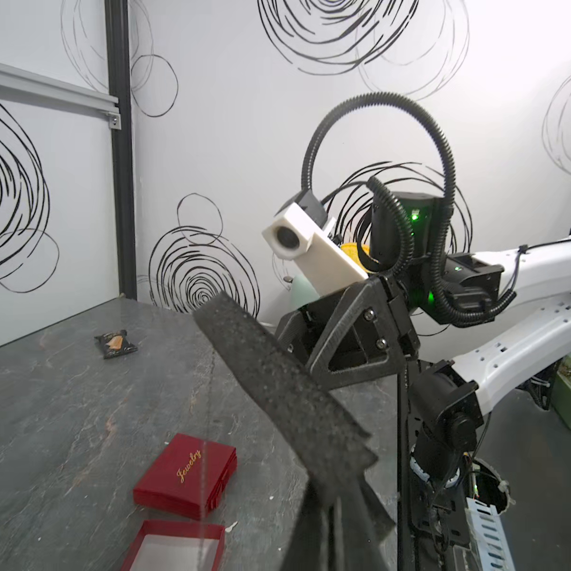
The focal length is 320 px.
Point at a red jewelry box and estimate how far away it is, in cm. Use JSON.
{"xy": [192, 458], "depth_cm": 40.1}
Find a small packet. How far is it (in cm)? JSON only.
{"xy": [116, 346], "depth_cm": 59.5}
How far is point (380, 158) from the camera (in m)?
0.65
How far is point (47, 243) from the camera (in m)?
0.64
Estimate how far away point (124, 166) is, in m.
0.75
